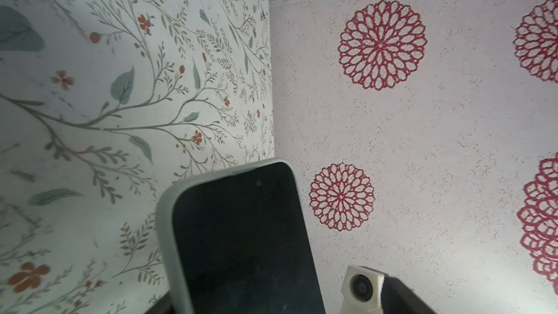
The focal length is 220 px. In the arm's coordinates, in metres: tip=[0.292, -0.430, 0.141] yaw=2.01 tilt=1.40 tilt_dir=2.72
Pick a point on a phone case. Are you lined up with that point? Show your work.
Phone case: at (178, 287)
Spot straight below the gripper: (54, 276)
Offset right in the image ≈ -0.034 m (as if seen from straight overhead; perspective puts the point's pixel right of the landing spot)
Offset up in the image ≈ 0.008 m (as if seen from straight overhead; perspective puts the point's pixel below the landing spot)
Image right, in the arm's axes = (cos(yaw), sin(yaw)) = (cos(2.01), sin(2.01)) = (-0.425, 0.905)
Image up, in the arm's axes = (-sin(yaw), cos(yaw)) = (-0.905, -0.425)
Move = offset right · image right + offset up · image up = -0.034 · (-0.425, 0.905) + 0.008 · (-0.905, -0.425) = (0.007, -0.034) m
Goal = tip + move = (0.292, -0.430) + (0.007, -0.034) = (0.299, -0.464) m
Length of the move = √(0.007² + (-0.034)²) = 0.035 m
Lined up (within 0.02 m)? 0.035 ≥ 0.02, so no
